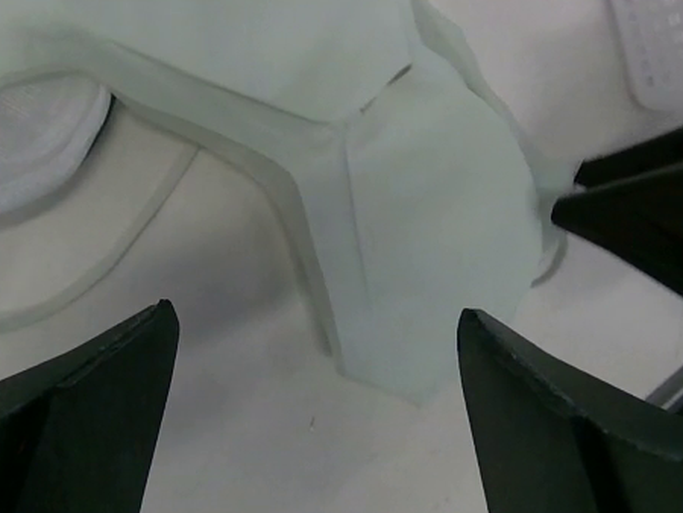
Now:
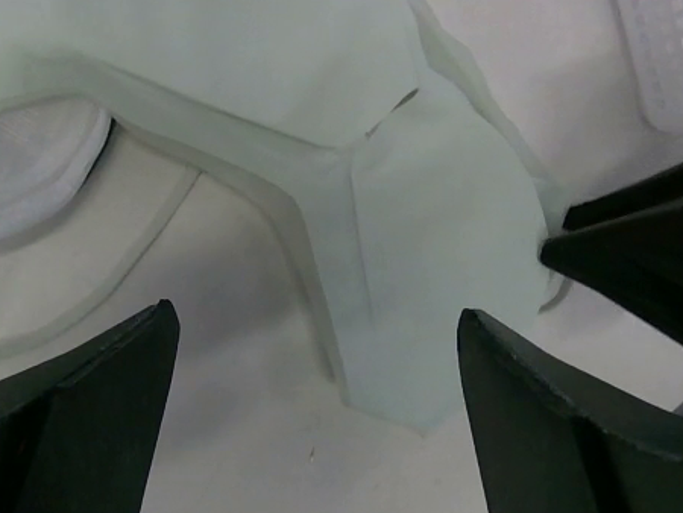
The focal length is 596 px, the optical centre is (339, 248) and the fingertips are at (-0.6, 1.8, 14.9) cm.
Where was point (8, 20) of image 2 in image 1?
out of view
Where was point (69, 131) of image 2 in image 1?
[69, 107]
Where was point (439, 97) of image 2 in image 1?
[432, 74]
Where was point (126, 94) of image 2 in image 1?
[126, 70]
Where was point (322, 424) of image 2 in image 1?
[320, 397]
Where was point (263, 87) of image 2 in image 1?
[259, 62]
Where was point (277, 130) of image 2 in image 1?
[273, 105]
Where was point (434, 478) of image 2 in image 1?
[431, 449]
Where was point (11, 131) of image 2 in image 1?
[13, 106]
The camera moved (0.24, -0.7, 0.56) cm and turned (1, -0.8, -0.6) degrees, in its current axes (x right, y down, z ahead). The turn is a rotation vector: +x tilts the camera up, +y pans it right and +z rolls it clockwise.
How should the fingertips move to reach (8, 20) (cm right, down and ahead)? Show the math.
Match in image 1: out of view, so can't triangulate
Estimated depth ≈ 20.5 cm
Right of the camera = (x − centre x) × depth / focal length = (8 − 339) × 20.5 / 596 = -11.4 cm
Down from the camera = (y − centre y) × depth / focal length = (20 − 248) × 20.5 / 596 = -7.8 cm
Offset = (right, down, depth) − fingertips = (-11.4, -7.8, 20.5) − (-0.6, 1.8, 14.9) = (-10.8, -9.6, 5.6) cm
Between the fingers? no
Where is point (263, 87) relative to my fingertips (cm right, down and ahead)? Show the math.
Match in image 1: (259, 62)
Lens distortion: small
Without the rotation = (259, 62) rotated by (-1, 0.8, 0.6) degrees = (270, 73)
Parallax in y = 73 − 87 = -14 px
Pixels from centre = 73 − 248 = -175 px
Depth = (focal length × move down − pixels from centre × move ahead) / parallax = (596 × (-0.7) − (-175) × 0.56) / (-14) = (-417.2 − (-98)) / (-14) = -319.2 / (-14) = 22.8 cm
Right of the camera = (x − centre x) × depth / focal length = (263 − 339) × 22.8 / 596 = -2.9 cm
Down from the camera = (y − centre y) × depth / focal length = (87 − 248) × 22.8 / 596 = -6.2 cm
Offset = (right, down, depth) − fingertips = (-2.9, -6.2, 22.8) − (-0.6, 1.8, 14.9) = (-2.3, -8.0, 7.9) cm
Between the fingers? no
